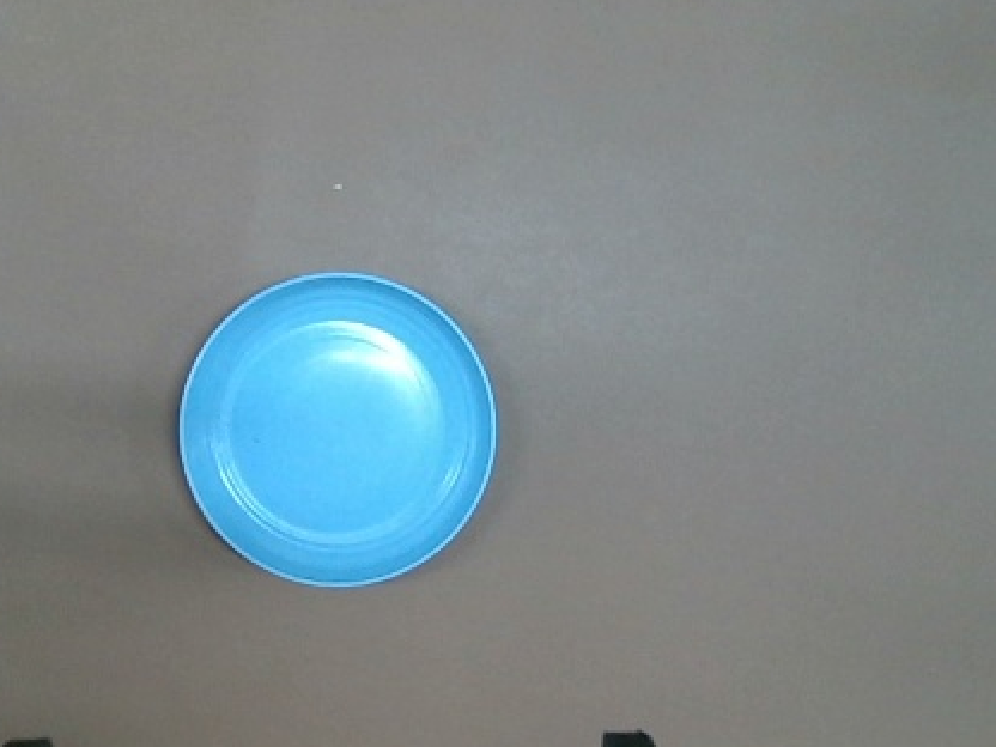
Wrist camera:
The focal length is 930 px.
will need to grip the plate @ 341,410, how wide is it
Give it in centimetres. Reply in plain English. Close to 19.7 centimeters.
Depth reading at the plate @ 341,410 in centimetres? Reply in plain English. 59.3 centimeters.
